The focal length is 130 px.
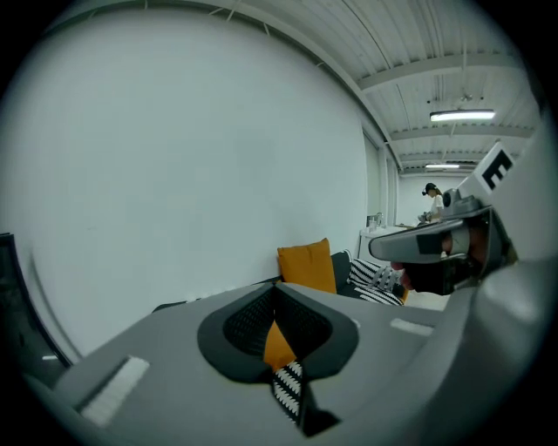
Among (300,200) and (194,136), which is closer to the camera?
(194,136)

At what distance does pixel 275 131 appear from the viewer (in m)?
0.700

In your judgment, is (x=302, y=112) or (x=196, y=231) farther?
(x=302, y=112)

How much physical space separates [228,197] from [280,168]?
348mm

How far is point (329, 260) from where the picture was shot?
0.785 meters

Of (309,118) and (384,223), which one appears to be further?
(384,223)

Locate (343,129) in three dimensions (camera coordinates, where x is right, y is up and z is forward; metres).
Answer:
(0.691, 0.997, 1.147)

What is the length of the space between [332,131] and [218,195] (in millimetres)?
1171

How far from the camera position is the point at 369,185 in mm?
2001

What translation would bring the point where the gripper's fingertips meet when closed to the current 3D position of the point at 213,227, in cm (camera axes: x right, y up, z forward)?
(-30.2, 2.9, 44.6)

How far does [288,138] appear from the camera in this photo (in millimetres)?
754

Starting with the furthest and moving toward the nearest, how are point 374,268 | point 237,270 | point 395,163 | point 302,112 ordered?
point 395,163, point 374,268, point 302,112, point 237,270

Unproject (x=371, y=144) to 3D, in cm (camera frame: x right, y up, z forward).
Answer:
(198.0, 166.3, 219.4)

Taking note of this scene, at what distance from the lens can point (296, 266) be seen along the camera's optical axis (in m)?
0.661

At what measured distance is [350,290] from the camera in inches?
39.39

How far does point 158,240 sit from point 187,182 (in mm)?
271

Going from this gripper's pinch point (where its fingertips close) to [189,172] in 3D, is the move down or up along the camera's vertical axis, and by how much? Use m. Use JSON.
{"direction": "up", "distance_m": 0.268}

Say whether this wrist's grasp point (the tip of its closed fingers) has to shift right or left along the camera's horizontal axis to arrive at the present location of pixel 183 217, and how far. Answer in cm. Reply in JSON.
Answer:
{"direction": "left", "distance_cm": 40.4}

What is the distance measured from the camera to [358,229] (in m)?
1.447

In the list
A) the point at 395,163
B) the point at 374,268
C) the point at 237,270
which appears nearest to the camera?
the point at 237,270

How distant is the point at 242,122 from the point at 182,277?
0.816 m

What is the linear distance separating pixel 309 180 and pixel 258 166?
1.276 ft

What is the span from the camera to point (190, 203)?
492mm

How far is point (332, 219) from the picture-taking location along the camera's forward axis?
1079mm

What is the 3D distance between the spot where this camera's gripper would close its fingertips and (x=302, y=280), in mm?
607

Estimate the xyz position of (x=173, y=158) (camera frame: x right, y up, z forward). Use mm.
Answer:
(-439, 265, 429)

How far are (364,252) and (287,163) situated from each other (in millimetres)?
1443
